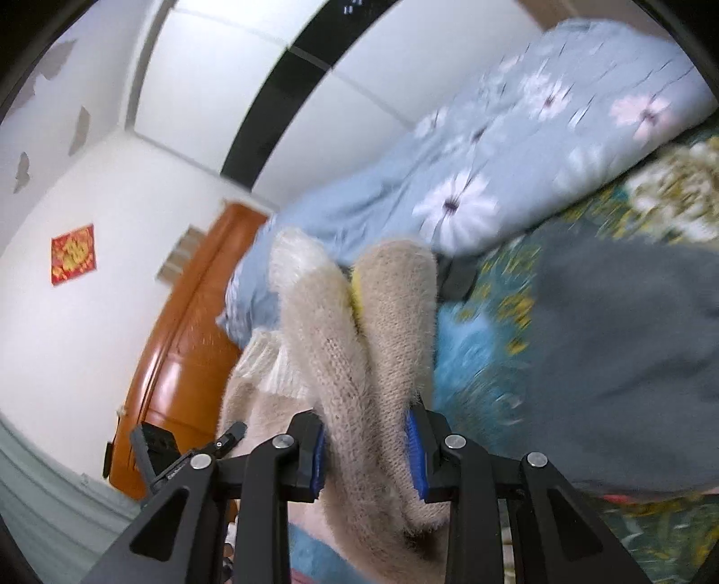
Operator: Relative to the camera, is the spot at (458, 111) farther off than the spot at (502, 202)?
Robot: Yes
Operator: Order the spot at (555, 200) and the spot at (483, 130) by distance to the camera: which is closest? Answer in a sentence.
Robot: From the camera's viewpoint, the closer of the spot at (555, 200) and the spot at (483, 130) is the spot at (555, 200).
Operator: How far into the scene is the spot at (571, 356), counting from the camera? Answer in a sentence.
Robot: The depth at the spot at (571, 356) is 289 millimetres.
Operator: How far back from the lens is the spot at (179, 443)? Answer in a sentence.
Robot: The z-distance from the camera to the spot at (179, 443) is 882 millimetres.
Operator: Could you estimate how far the spot at (156, 162) is from the camera? Answer in a sentence.
Robot: The depth at the spot at (156, 162) is 1361 millimetres.
